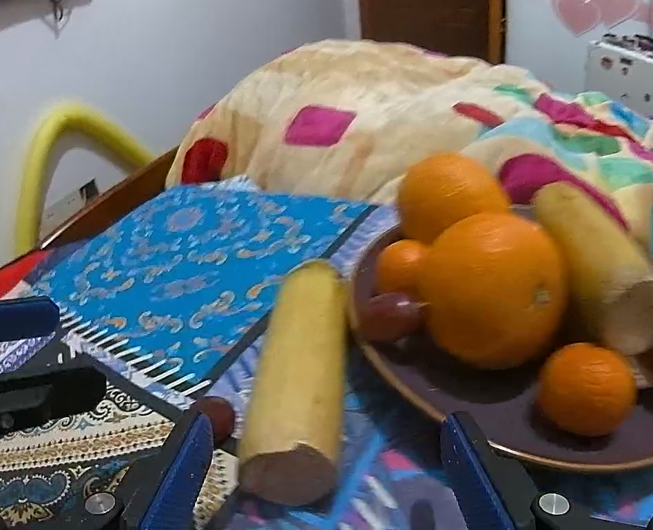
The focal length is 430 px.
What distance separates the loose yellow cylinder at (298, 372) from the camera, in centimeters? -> The camera is 14 cm from the loose yellow cylinder at (298, 372).
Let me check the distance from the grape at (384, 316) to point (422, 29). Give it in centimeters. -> Straight line: 267 cm.
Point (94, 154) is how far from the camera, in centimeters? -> That's 119 cm.
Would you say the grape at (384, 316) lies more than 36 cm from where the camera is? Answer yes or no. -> no
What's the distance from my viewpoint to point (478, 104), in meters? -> Depth: 0.62 m.
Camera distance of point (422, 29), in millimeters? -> Somewhere near 2301 mm.
